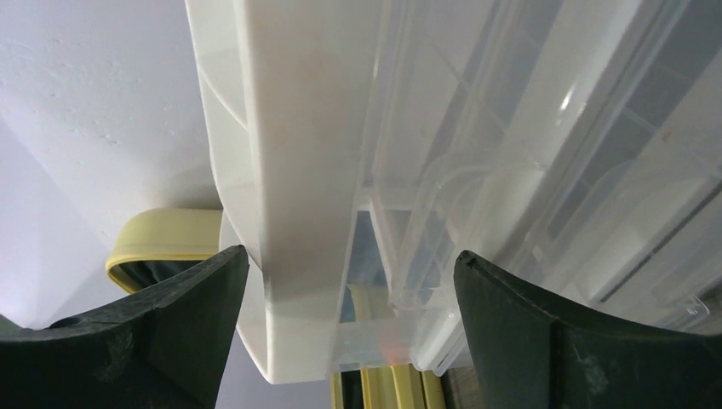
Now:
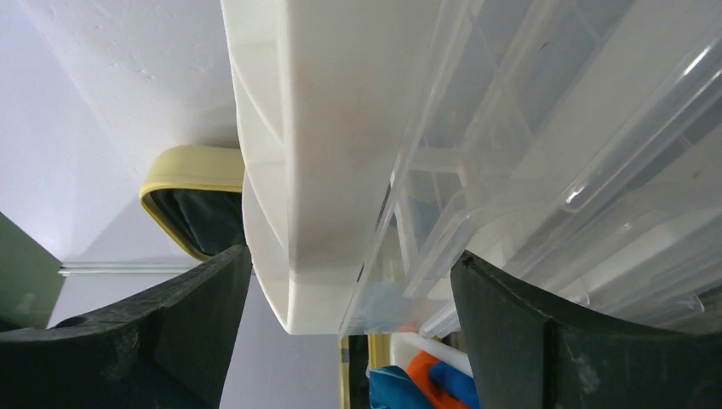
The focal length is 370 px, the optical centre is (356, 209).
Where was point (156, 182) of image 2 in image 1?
[124, 254]
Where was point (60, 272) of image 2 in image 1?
hidden
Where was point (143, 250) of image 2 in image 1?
hidden
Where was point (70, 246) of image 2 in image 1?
[33, 314]
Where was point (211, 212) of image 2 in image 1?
hidden
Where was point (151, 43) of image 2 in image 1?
[116, 109]
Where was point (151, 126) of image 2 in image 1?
[120, 190]
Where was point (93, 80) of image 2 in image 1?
[51, 147]
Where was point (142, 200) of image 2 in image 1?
[110, 272]
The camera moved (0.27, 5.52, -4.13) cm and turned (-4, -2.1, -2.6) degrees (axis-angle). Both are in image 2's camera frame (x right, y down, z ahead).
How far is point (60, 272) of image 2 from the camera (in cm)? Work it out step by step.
In image 1: hidden, so can't triangulate
Depth ≈ 105.1 cm
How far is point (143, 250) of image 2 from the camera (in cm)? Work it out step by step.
In image 1: hidden, so can't triangulate
Depth ≈ 100.0 cm
